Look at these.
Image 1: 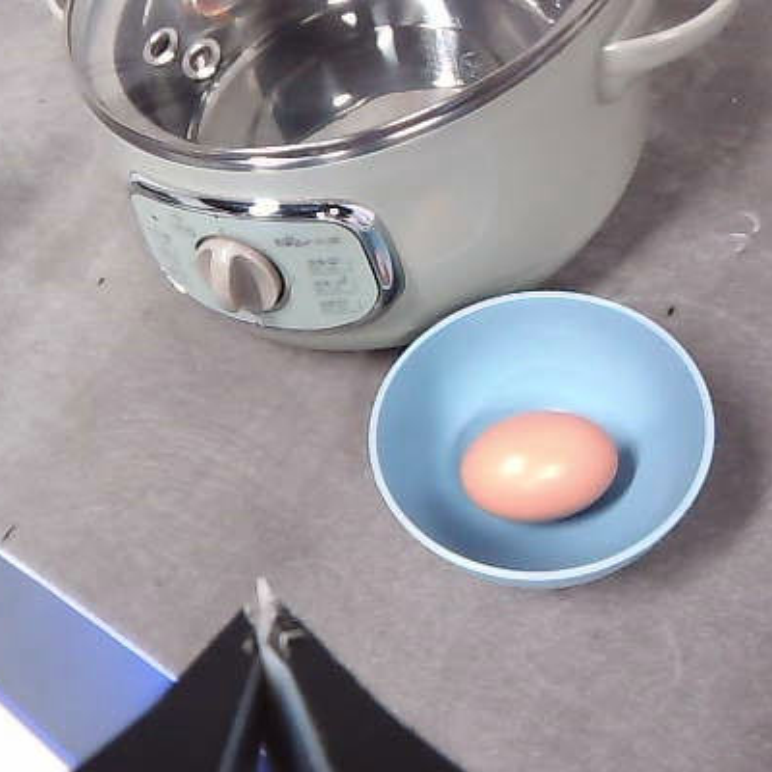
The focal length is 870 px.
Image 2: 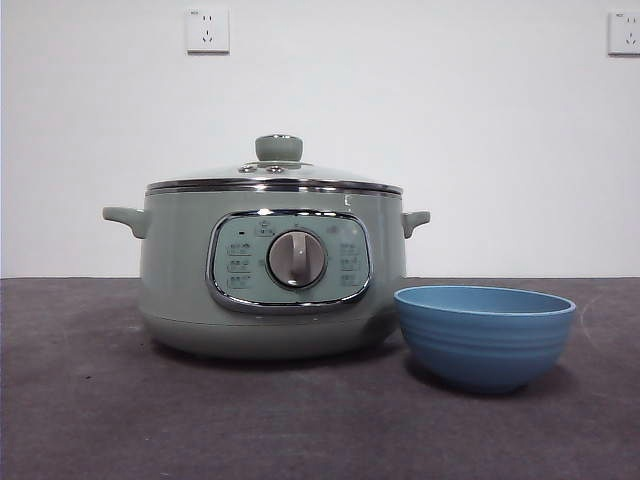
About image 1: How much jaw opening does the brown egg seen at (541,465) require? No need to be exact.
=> 6 cm.
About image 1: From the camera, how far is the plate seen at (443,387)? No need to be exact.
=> 37 cm.
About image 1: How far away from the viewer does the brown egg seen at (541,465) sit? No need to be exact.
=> 33 cm.
